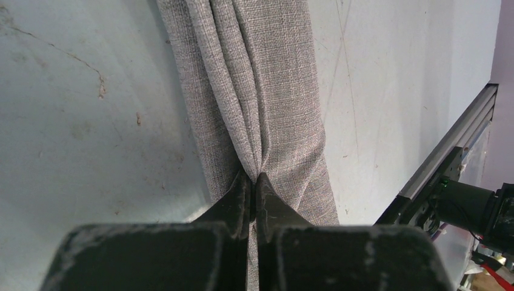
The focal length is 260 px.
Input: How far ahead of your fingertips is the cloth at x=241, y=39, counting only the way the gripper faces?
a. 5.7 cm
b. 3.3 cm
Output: b
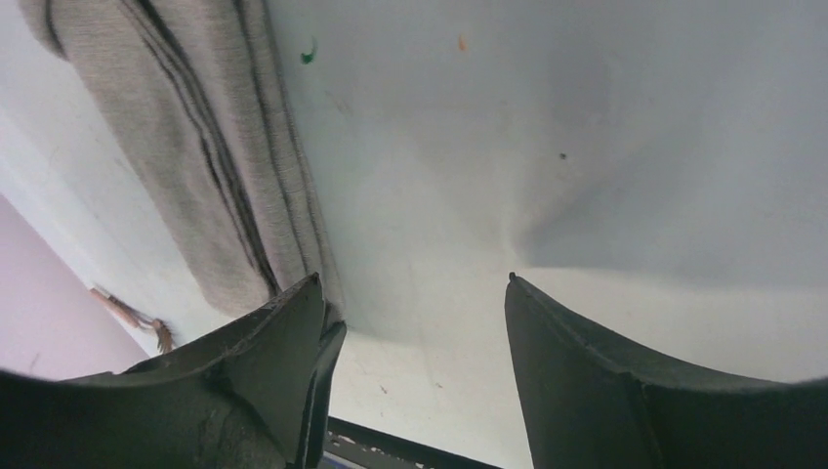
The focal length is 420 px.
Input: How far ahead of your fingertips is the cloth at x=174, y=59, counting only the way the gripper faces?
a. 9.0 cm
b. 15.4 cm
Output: a
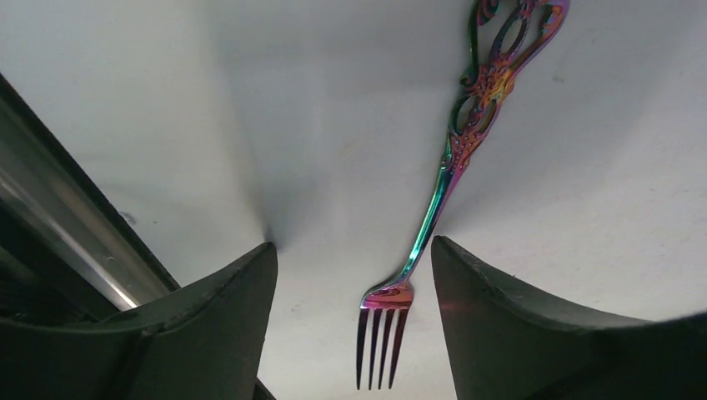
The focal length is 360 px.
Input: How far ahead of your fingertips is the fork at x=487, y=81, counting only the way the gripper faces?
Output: 1.2 cm
